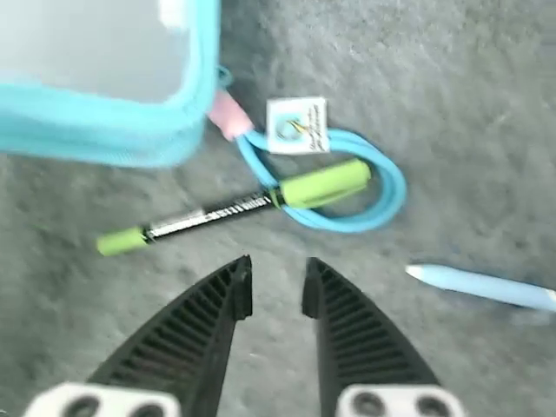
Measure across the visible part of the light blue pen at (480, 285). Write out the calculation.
True size ≈ 1.1 cm
Edge pixels: (479, 296), (483, 274)
Size in pixels = √((483 − 479)² + (296 − 274)²) = 22 px
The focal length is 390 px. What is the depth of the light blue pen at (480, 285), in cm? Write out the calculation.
Distance from the camera = focal length × true size / size in pixels = 390 × 1.1 / 22 = 19.5 cm
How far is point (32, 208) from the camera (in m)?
0.21
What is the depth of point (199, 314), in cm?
10.3
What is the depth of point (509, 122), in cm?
19.7
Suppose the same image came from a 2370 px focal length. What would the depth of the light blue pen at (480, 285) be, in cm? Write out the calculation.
Distance from the camera = focal length × true size / size in pixels = 2370 × 1.1 / 22 = 118.5 cm
